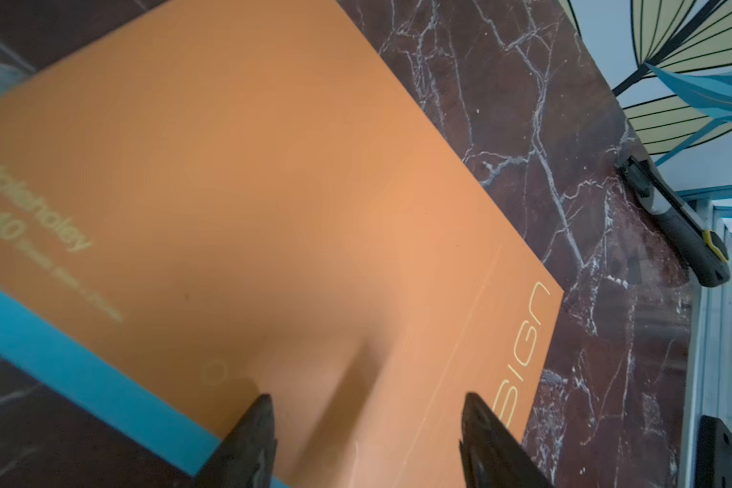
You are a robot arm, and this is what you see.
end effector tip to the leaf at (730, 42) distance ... 40cm.
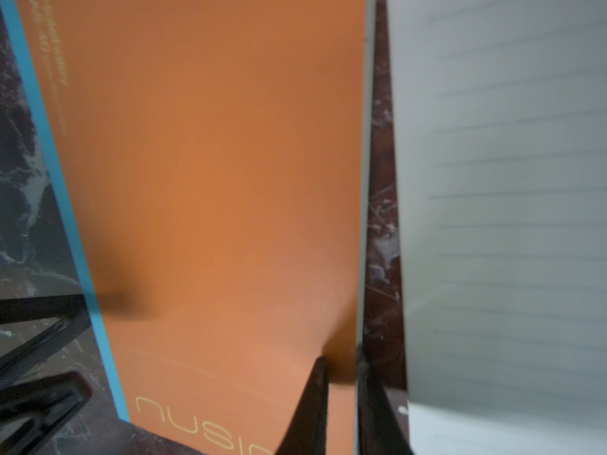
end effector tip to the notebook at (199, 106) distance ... 10cm.
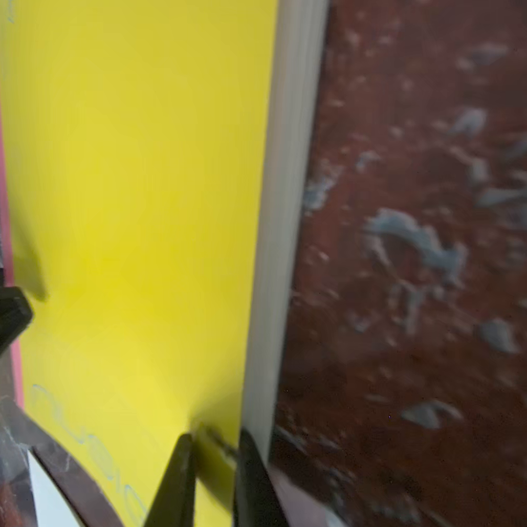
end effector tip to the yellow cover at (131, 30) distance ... 11cm.
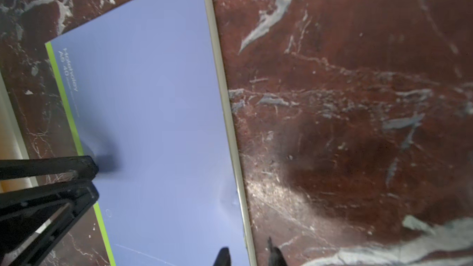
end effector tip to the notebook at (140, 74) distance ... 11cm.
